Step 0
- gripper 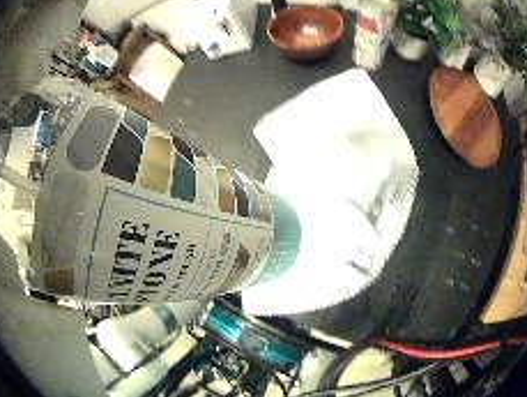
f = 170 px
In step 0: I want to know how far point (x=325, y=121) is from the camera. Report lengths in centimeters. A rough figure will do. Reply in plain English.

The depth of point (x=325, y=121) is 33 centimetres.

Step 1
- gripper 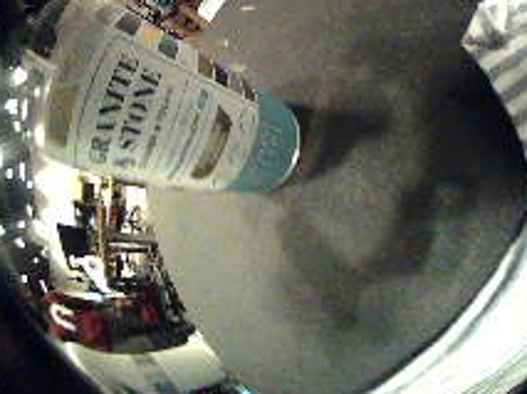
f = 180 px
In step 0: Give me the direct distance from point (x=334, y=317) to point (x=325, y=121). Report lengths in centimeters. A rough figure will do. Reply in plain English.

Between point (x=334, y=317) and point (x=325, y=121), the distance is 43 centimetres.

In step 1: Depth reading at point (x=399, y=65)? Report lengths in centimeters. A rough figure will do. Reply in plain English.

In camera coordinates, point (x=399, y=65) has a depth of 7 centimetres.

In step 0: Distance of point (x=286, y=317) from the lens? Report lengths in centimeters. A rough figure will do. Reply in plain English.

The z-distance from the camera to point (x=286, y=317) is 49 centimetres.

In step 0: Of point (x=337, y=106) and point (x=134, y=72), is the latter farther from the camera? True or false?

True.

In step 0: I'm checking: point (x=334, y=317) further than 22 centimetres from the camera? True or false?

True.

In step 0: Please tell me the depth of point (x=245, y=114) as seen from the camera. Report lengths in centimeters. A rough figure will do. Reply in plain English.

Along the camera's viewing axis, point (x=245, y=114) is 40 centimetres out.

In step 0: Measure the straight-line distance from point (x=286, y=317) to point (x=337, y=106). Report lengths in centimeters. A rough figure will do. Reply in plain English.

distance from point (x=286, y=317) to point (x=337, y=106) is roughly 59 centimetres

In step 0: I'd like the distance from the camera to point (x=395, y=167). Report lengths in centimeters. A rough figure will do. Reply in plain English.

The photo places point (x=395, y=167) at a depth of 28 centimetres.

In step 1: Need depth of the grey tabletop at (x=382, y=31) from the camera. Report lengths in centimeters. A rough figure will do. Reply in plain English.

From where the picture was taken, the grey tabletop at (x=382, y=31) is about 7 centimetres away.

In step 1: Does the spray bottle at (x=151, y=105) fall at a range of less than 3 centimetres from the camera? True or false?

False.

